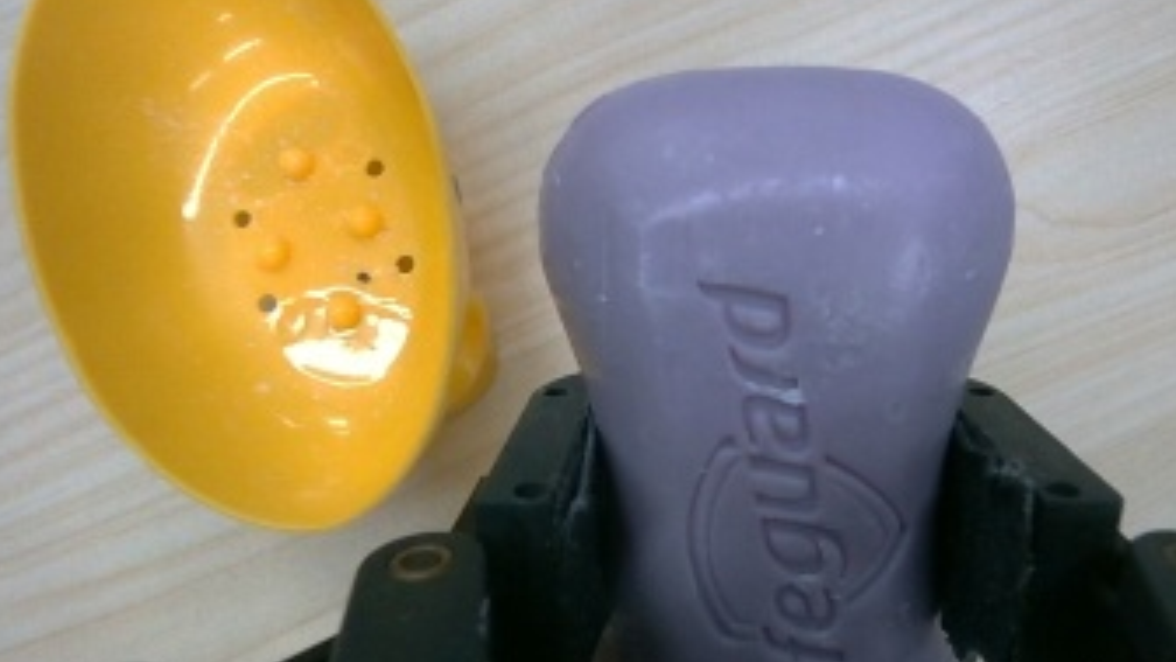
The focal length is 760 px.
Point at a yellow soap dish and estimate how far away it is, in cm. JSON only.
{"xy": [239, 232], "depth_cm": 16.9}
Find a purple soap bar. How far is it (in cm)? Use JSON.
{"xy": [775, 394], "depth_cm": 7.5}
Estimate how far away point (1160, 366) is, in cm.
19.9
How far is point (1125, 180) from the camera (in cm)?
20.4
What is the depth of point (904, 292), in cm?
7.3
